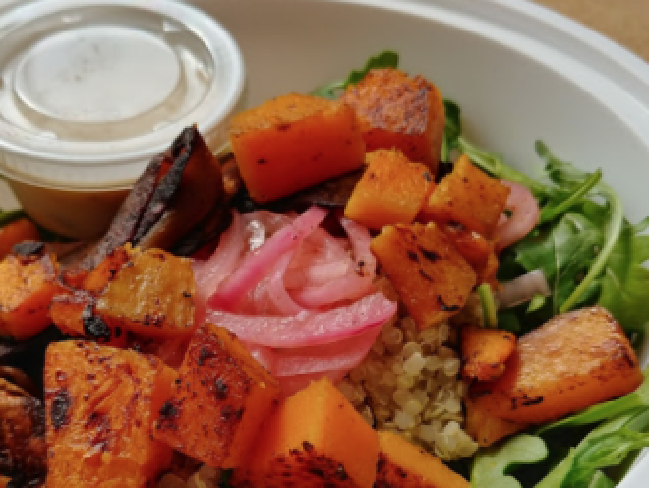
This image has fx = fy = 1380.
Checking the pickled red onion at (309,323) against the clear plastic lid, the farther from the camera turns out to be the clear plastic lid.
